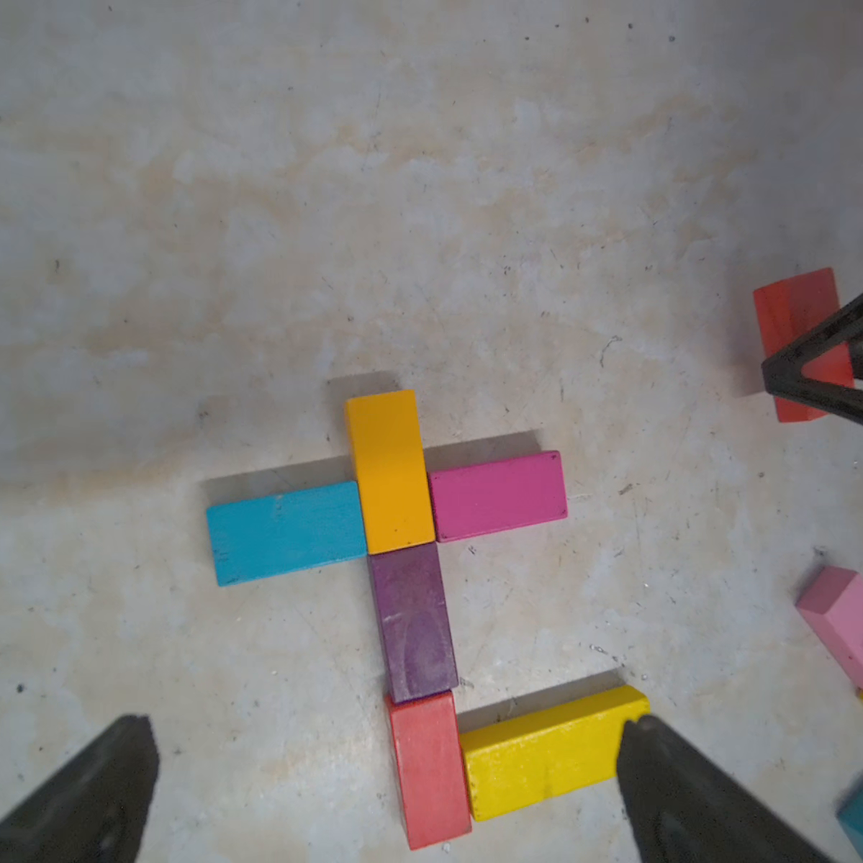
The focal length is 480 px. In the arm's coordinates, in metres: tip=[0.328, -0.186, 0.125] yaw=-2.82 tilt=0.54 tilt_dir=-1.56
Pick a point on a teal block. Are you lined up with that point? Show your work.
Teal block: pixel (296, 531)
Where the gripper would land: (321, 590)
Error right in the image: about -0.011 m
Error up in the image: about 0.025 m
Image right, in the arm's axes = (cos(yaw), sin(yaw)) = (cos(-2.82), sin(-2.82)) = (-0.949, -0.316)
Image up, in the arm's axes = (-sin(yaw), cos(yaw)) = (0.316, -0.949)
Move = error right * image right + error up * image up = -0.011 * (-0.949, -0.316) + 0.025 * (0.316, -0.949) = (0.018, -0.020) m
New position = tip + move = (0.328, -0.186) + (0.018, -0.020) = (0.346, -0.206) m
Length of the move = sqrt(0.018^2 + (-0.020)^2) = 0.027 m
Lined up (within 0.02 m)? 0.027 >= 0.02, so no
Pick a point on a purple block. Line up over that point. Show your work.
Purple block: pixel (407, 573)
Where the gripper would land: (321, 590)
Error right in the image: about 0.034 m
Error up in the image: about 0.008 m
Image right, in the arm's axes = (cos(yaw), sin(yaw)) = (cos(-2.82), sin(-2.82)) = (-0.949, -0.316)
Image up, in the arm's axes = (-sin(yaw), cos(yaw)) = (0.316, -0.949)
Move = error right * image right + error up * image up = 0.034 * (-0.949, -0.316) + 0.008 * (0.316, -0.949) = (-0.030, -0.018) m
New position = tip + move = (0.328, -0.186) + (-0.030, -0.018) = (0.298, -0.204) m
Length of the move = sqrt((-0.030)^2 + (-0.018)^2) = 0.035 m
Lined up before moving (within 0.02 m)? 0.035 >= 0.02, so no
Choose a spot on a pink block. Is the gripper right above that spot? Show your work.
Pink block: pixel (843, 609)
Where the gripper would land: (321, 590)
Error right in the image: about 0.254 m
Error up in the image: about -0.016 m
Image right, in the arm's axes = (cos(yaw), sin(yaw)) = (cos(-2.82), sin(-2.82)) = (-0.949, -0.316)
Image up, in the arm's axes = (-sin(yaw), cos(yaw)) = (0.316, -0.949)
Move = error right * image right + error up * image up = 0.254 * (-0.949, -0.316) + (-0.016) * (0.316, -0.949) = (-0.246, -0.065) m
New position = tip + move = (0.328, -0.186) + (-0.246, -0.065) = (0.082, -0.251) m
Length of the move = sqrt((-0.246)^2 + (-0.065)^2) = 0.254 m
Lined up (within 0.02 m)? 0.254 >= 0.02, so no
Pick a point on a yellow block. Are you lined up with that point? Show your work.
Yellow block: pixel (545, 753)
Where the gripper would land: (321, 590)
Error right in the image: about 0.096 m
Error up in the image: about -0.067 m
Image right, in the arm's axes = (cos(yaw), sin(yaw)) = (cos(-2.82), sin(-2.82)) = (-0.949, -0.316)
Image up, in the arm's axes = (-sin(yaw), cos(yaw)) = (0.316, -0.949)
Move = error right * image right + error up * image up = 0.096 * (-0.949, -0.316) + (-0.067) * (0.316, -0.949) = (-0.112, 0.033) m
New position = tip + move = (0.328, -0.186) + (-0.112, 0.033) = (0.216, -0.153) m
Length of the move = sqrt((-0.112)^2 + 0.033^2) = 0.117 m
Lined up (within 0.02 m)? 0.117 >= 0.02, so no
